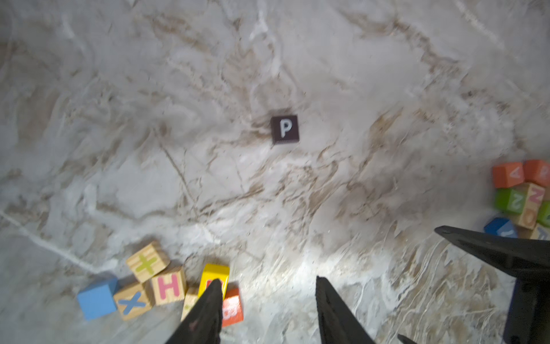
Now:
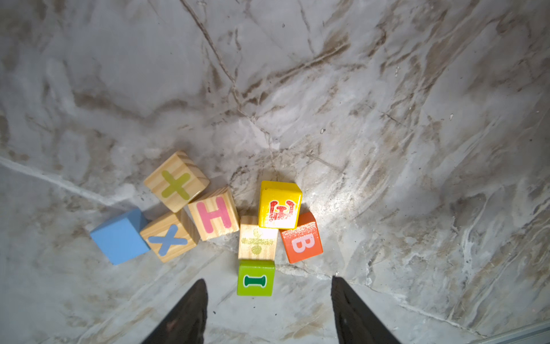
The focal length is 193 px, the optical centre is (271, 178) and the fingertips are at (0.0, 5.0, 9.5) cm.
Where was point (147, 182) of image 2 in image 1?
[128, 261]
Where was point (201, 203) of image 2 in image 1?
[161, 277]
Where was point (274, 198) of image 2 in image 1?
[209, 278]
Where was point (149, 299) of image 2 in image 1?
out of view
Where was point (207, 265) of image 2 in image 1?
[157, 326]
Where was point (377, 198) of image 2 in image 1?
[285, 281]
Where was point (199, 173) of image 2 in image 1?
[164, 256]
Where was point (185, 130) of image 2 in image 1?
[161, 228]
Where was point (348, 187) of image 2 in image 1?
[265, 272]
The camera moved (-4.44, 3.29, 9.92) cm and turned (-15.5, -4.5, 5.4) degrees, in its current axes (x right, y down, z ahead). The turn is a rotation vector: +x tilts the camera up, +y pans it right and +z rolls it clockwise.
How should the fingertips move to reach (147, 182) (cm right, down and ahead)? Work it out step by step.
Match in image 1: (128, 261)
Lens distortion: small, but non-square pixels can throw off triangulation
Estimated depth: about 12.8 cm
Right of the camera = (x - centre x) * depth / focal length = (147 - 271) * 12.8 / 193 = -8.2 cm
Down from the camera = (y - centre y) * depth / focal length = (182 - 178) * 12.8 / 193 = 0.3 cm
Offset = (right, down, depth) - fingertips = (-8.2, 0.3, 12.8) - (0.0, 5.0, 9.5) = (-8.2, -4.7, 3.3) cm
Between the fingers? no
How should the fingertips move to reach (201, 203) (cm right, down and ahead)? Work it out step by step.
Match in image 1: (161, 277)
Lens distortion: small, but non-square pixels can throw off triangulation
Estimated depth: about 13.5 cm
Right of the camera = (x - centre x) * depth / focal length = (201 - 271) * 13.5 / 193 = -4.9 cm
Down from the camera = (y - centre y) * depth / focal length = (203 - 178) * 13.5 / 193 = 1.7 cm
Offset = (right, down, depth) - fingertips = (-4.9, 1.7, 13.5) - (0.0, 5.0, 9.5) = (-4.9, -3.3, 4.0) cm
Between the fingers? no
